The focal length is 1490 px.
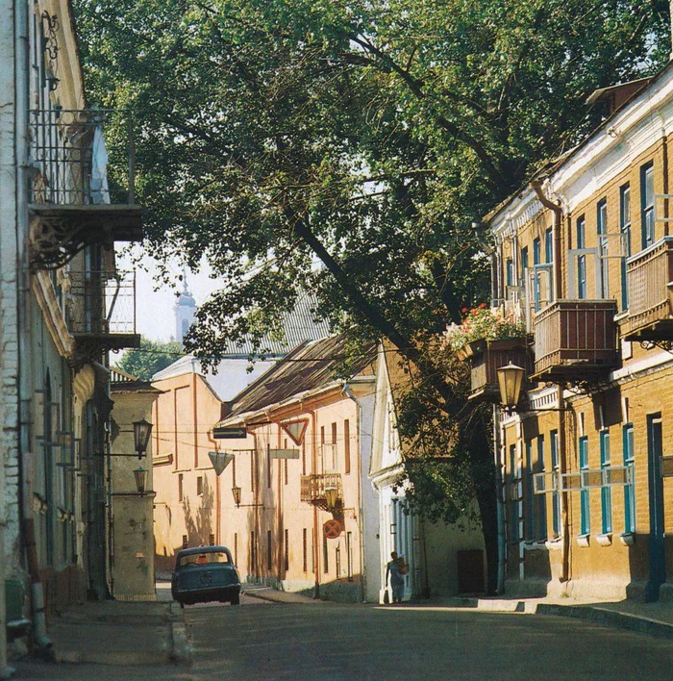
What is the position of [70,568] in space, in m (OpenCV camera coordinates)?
(-4.42, 3.80, 24.72)

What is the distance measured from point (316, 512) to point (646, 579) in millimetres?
28305

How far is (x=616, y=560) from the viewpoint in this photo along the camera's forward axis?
78.0ft

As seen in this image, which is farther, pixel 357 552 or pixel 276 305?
pixel 357 552

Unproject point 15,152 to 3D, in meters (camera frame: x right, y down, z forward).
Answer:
(-3.42, -2.00, 15.83)

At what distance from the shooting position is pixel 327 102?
109 feet

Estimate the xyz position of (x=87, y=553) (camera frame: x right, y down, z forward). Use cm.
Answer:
(-533, 457, 3184)

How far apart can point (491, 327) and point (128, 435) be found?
2771 centimetres

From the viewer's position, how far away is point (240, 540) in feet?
205

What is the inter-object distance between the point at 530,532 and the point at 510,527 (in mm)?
1426

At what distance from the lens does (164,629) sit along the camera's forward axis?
786 inches

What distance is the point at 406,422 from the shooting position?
108ft

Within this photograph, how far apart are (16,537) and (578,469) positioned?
13.4 metres

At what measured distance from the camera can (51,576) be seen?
1973 cm

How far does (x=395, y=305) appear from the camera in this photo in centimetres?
3375

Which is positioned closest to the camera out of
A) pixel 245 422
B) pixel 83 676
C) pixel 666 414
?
pixel 83 676

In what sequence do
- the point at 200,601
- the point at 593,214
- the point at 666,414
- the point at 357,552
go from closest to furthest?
the point at 666,414, the point at 593,214, the point at 200,601, the point at 357,552

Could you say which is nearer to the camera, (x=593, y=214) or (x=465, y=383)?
(x=593, y=214)

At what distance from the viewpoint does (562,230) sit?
26906mm

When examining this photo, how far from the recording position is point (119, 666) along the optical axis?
45.4 feet

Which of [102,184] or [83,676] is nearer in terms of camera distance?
[83,676]

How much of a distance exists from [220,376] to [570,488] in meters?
46.7

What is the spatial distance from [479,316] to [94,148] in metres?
11.7
